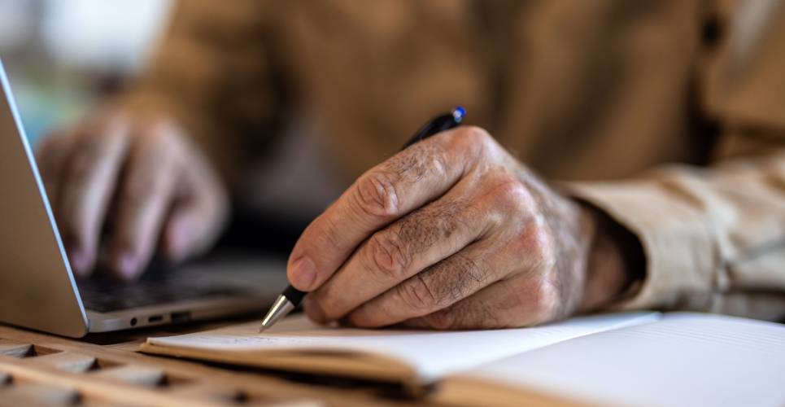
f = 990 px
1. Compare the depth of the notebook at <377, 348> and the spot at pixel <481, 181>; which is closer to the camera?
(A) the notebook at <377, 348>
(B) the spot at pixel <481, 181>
A
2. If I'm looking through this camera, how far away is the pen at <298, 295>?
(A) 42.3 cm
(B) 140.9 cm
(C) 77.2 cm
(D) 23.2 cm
A
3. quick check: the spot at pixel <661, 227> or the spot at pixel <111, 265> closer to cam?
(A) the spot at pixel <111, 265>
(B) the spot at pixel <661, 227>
B
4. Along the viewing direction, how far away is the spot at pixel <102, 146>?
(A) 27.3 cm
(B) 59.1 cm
B
